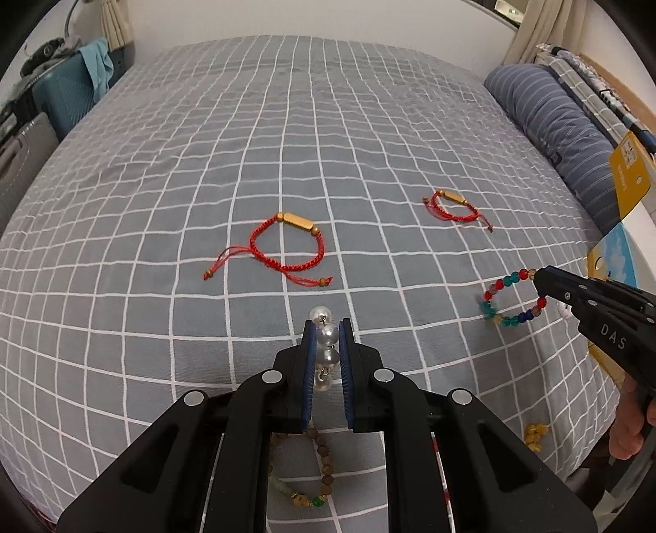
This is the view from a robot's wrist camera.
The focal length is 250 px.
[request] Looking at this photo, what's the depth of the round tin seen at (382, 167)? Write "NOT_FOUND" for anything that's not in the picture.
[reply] NOT_FOUND
